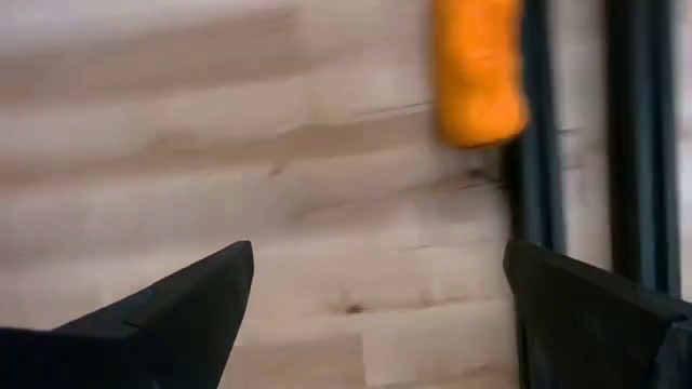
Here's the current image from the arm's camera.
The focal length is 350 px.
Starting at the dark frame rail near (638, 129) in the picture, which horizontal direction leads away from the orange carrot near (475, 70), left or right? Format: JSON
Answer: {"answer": "right"}
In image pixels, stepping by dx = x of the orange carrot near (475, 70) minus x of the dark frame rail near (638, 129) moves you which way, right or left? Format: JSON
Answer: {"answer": "left"}
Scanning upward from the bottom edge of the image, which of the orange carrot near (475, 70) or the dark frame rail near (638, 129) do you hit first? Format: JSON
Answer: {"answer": "the dark frame rail"}
